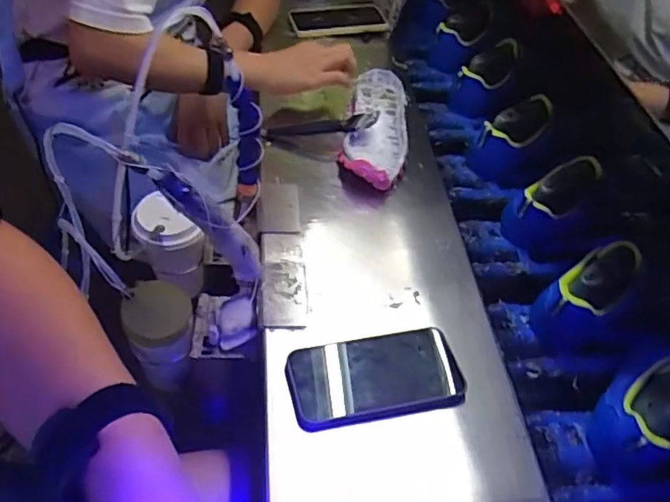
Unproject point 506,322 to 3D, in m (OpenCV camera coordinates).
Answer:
(0.200, 0.085, 0.674)

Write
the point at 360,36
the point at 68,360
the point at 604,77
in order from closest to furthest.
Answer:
1. the point at 68,360
2. the point at 604,77
3. the point at 360,36

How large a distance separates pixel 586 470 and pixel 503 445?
0.098 meters

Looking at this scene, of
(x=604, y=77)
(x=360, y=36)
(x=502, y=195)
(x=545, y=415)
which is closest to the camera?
(x=545, y=415)

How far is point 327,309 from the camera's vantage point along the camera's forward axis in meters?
0.606

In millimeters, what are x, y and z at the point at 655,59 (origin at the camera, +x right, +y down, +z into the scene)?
(539, -322, 995)

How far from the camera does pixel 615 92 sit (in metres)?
0.963

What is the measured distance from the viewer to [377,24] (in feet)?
3.512

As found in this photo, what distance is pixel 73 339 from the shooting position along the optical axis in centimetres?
34.0

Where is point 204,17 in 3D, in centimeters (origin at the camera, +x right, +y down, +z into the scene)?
(-12.8, -22.5, 55.4)

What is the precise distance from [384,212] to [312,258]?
0.431 ft

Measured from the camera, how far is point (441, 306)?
0.634 m

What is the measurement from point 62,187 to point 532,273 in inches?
22.26

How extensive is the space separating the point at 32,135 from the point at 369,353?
676mm

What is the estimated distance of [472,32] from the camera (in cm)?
103.3

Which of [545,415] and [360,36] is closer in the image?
[545,415]

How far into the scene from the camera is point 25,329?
1.103ft

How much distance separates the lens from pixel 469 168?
855mm

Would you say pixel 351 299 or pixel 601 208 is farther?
pixel 601 208

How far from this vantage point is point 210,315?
2.119 feet

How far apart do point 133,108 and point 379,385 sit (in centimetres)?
57.6

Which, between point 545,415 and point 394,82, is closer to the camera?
point 545,415

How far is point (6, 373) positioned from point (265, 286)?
0.305 meters
